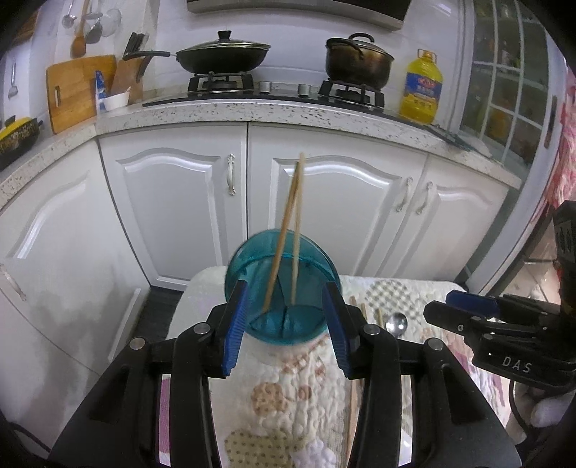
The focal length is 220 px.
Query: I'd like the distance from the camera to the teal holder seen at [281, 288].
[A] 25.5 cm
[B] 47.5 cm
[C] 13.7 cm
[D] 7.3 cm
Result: A
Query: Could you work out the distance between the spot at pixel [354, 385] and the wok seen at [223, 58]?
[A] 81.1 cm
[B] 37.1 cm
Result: A
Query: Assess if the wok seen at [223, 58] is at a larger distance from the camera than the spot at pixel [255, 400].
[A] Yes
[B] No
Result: A
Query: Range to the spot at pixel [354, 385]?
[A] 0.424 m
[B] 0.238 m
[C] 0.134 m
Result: B
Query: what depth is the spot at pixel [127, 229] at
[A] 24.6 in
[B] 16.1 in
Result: A
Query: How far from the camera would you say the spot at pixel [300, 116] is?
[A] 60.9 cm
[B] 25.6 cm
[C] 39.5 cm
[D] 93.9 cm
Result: C
